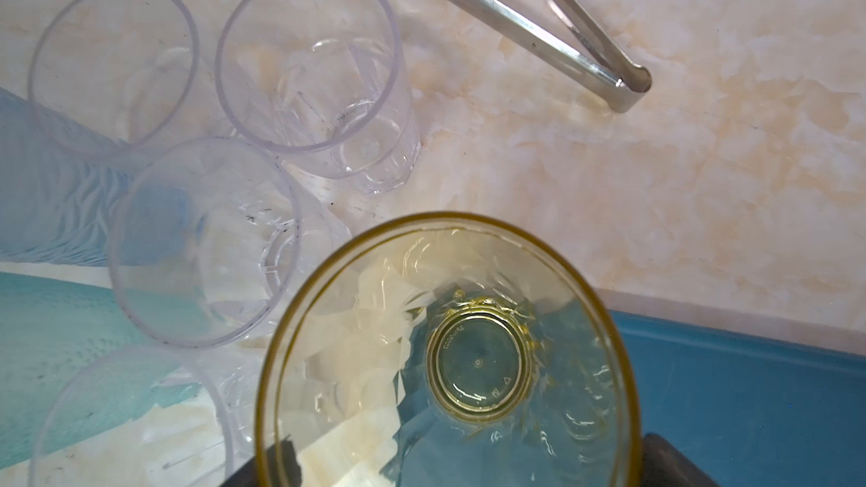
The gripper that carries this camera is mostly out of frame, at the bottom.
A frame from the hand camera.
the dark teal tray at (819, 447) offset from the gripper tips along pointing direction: 6.1 cm.
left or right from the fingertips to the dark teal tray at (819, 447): Right.
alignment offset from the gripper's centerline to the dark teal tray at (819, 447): 19.1 cm right, 8.3 cm down.
